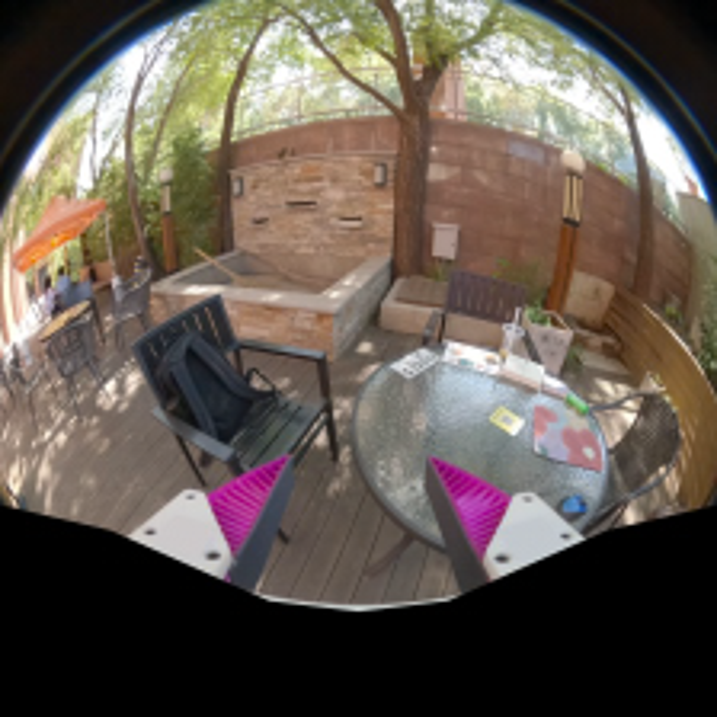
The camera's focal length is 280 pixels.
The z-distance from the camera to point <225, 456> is 66.0cm.
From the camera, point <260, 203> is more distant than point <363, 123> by 80.0cm.
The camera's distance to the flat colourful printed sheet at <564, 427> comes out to 63.0cm.
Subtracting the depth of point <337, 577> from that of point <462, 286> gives 63.5cm.
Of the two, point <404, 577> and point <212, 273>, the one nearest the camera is point <404, 577>.
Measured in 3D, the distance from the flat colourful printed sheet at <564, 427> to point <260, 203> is 429.3cm.
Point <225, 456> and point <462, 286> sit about 144.9cm from each other.
